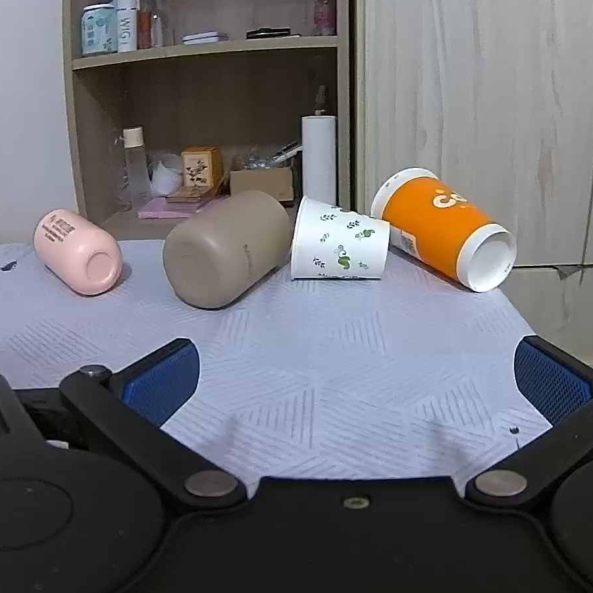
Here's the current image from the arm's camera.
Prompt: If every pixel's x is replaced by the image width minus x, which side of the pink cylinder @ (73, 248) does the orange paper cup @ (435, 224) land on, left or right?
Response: Left

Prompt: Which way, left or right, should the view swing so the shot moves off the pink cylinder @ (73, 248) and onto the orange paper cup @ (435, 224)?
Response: Right

